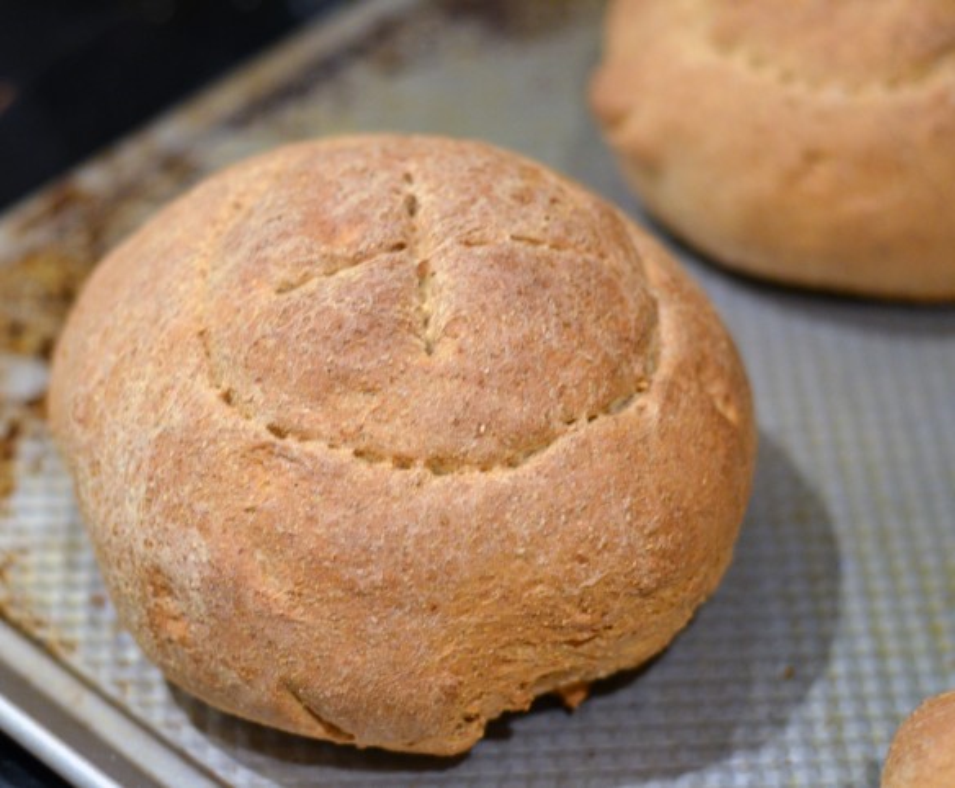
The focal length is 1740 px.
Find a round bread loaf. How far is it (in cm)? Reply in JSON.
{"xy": [399, 440], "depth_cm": 32.8}
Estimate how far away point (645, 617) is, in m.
0.34
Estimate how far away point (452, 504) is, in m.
0.33
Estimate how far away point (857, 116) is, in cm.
42.9
